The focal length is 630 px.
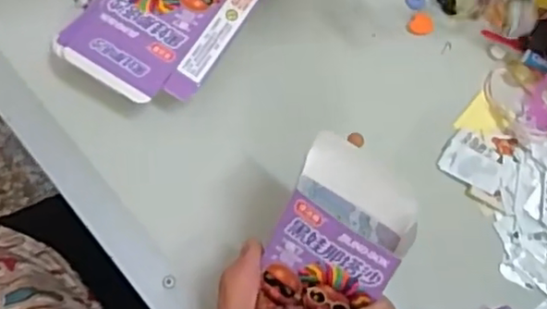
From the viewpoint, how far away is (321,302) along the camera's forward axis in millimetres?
349

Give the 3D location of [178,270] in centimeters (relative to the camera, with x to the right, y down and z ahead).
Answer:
(-5.7, 7.0, 39.8)

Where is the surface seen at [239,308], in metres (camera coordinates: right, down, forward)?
(-0.017, 0.080, 0.344)

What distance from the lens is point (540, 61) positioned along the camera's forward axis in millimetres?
451

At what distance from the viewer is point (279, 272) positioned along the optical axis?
0.35 metres

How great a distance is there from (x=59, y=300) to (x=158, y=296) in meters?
0.09

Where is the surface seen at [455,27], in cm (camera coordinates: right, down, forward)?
(14.2, -9.9, 47.3)

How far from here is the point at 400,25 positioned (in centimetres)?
47.0

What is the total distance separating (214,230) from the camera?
409mm

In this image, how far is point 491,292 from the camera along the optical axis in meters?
0.41

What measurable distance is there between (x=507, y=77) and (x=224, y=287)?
0.26m

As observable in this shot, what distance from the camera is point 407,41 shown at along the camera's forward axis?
18.33 inches

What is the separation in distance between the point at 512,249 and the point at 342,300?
139 millimetres

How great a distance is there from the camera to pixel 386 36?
466 mm

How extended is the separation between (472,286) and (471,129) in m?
0.11

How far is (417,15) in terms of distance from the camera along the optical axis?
0.47 metres

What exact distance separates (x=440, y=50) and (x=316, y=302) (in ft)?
0.72
